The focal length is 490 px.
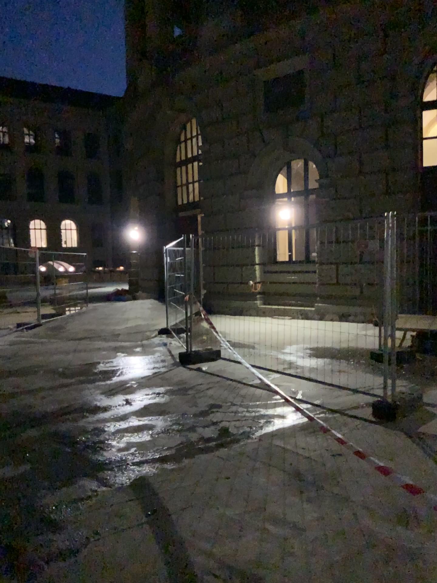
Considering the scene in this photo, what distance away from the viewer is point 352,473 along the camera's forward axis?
3377 mm

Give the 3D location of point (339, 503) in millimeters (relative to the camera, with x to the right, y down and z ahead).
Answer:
(737, 1321, 2939)

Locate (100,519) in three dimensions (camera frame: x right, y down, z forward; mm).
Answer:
(-676, 1346, 2791)

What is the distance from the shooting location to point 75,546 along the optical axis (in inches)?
99.4

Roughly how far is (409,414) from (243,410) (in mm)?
1568

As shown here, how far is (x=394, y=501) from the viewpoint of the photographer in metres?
2.95

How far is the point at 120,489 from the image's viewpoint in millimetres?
3160

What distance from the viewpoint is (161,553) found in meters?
2.47

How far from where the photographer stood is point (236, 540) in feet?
8.42

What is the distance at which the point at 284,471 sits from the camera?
3428mm

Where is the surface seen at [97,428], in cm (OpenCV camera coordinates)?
(-107, 128, 434)

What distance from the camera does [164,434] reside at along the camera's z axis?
4.18 metres

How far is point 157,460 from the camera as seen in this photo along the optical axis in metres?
3.64

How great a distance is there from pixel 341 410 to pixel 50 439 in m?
2.71
